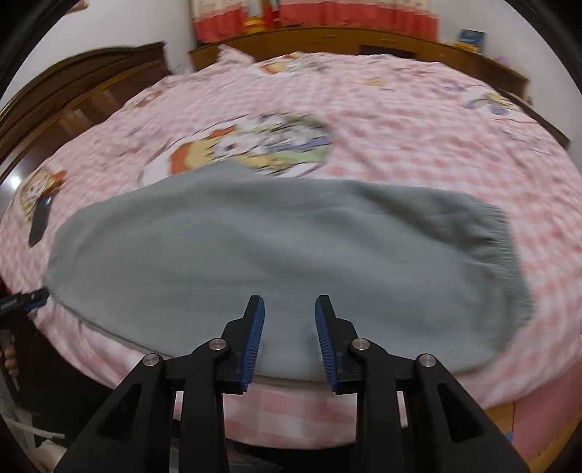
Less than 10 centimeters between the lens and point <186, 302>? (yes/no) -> no
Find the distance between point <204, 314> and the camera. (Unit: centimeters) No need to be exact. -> 16 centimeters
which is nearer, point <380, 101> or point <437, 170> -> point <437, 170>
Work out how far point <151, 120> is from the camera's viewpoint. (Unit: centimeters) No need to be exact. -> 49 centimeters
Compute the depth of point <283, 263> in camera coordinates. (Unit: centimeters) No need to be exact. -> 17 centimeters
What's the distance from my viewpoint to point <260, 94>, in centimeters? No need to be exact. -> 45 centimeters
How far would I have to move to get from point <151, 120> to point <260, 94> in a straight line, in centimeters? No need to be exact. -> 34 centimeters
